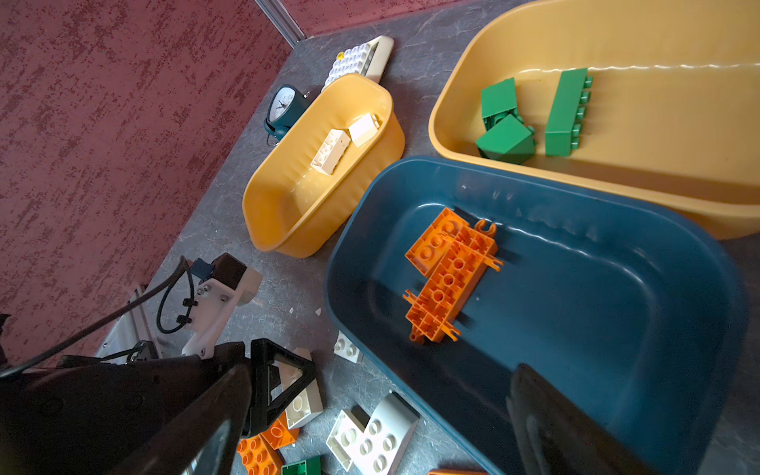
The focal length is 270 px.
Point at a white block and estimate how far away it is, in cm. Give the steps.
Position in the image: (331, 151)
Edge pixels: (319, 171), (342, 130)
Apparent size = √((342 - 319)² + (171 - 130)²) = 47 px
Physical size ≈ 6.7 cm
Depth = focal length × physical size / apparent size = 270 × 6.7 / 47 = 38.5 cm
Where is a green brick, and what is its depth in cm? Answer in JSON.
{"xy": [571, 97], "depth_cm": 22.7}
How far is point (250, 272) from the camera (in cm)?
27.1
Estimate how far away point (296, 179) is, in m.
0.442
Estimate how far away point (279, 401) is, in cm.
23.1
